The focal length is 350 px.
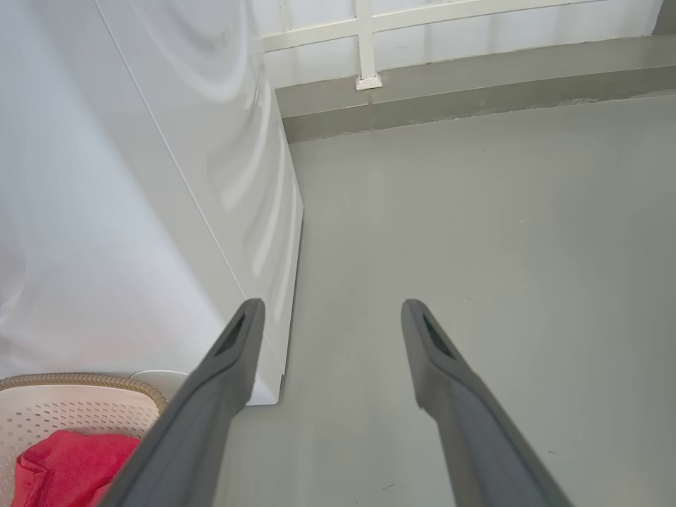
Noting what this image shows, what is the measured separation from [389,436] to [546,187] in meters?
0.558

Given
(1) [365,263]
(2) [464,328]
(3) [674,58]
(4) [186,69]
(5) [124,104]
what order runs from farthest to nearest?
(3) [674,58] → (1) [365,263] → (2) [464,328] → (4) [186,69] → (5) [124,104]

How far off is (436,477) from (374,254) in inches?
13.65

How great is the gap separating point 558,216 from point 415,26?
0.627m

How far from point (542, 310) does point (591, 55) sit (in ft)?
2.734

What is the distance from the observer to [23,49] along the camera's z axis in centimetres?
14.3

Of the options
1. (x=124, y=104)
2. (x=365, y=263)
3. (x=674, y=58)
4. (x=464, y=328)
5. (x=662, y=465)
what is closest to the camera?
(x=124, y=104)

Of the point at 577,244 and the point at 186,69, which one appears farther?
the point at 577,244

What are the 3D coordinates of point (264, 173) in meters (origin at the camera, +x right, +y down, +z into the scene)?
(-0.099, -0.107, 0.459)

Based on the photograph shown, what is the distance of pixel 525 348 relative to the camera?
18.07 inches

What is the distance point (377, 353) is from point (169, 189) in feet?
1.164

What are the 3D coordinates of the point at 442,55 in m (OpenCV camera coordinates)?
(0.311, -0.592, 1.033)

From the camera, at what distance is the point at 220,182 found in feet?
1.032

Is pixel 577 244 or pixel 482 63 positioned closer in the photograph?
pixel 577 244

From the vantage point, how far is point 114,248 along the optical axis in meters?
0.232

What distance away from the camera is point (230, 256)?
1.064 feet

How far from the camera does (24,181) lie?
19.2 cm

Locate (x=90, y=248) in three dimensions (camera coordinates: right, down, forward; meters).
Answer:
(-0.173, -0.004, 0.231)

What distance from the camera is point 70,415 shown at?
37.5 cm

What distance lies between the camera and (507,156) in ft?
2.542

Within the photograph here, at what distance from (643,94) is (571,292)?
71.9 centimetres

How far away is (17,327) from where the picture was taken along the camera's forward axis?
0.302 meters

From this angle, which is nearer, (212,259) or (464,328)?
(212,259)
